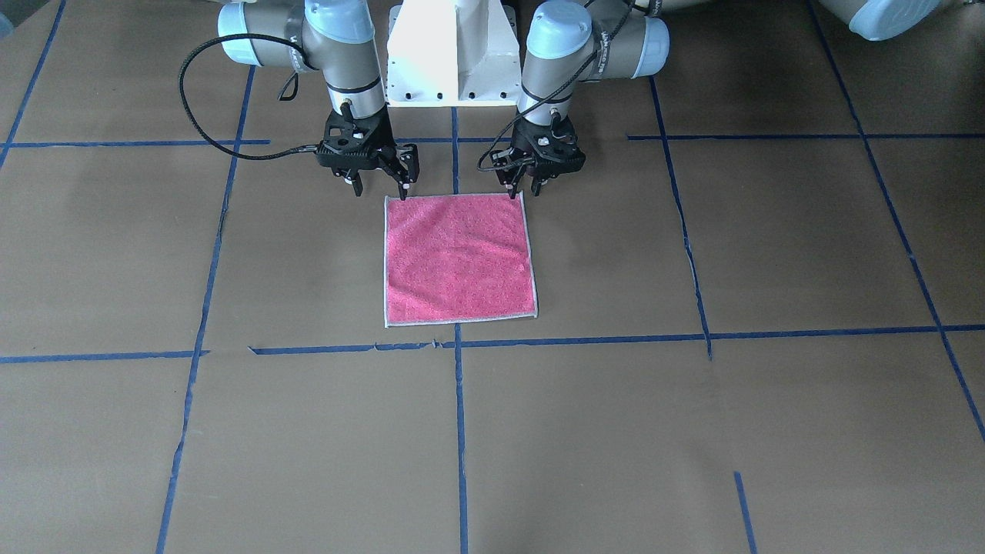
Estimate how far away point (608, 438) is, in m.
0.786
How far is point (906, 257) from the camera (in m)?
0.933
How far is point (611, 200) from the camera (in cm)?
96.2
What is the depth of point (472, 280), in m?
0.877
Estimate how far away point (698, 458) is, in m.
0.779
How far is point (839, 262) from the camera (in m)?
0.925
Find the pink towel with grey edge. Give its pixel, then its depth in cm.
(450, 258), 88.8 cm
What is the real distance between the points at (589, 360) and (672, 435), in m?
0.162
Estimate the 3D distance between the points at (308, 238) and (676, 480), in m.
0.691
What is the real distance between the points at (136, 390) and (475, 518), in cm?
52.9
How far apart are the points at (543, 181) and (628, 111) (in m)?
0.260
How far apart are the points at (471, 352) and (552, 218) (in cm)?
28.4
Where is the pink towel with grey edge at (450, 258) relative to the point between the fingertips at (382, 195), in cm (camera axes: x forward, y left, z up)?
-1.4, -11.6, -10.6
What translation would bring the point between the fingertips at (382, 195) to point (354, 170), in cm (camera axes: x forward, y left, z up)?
-6.3, 3.2, 3.0
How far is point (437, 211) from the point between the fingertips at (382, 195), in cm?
9.6
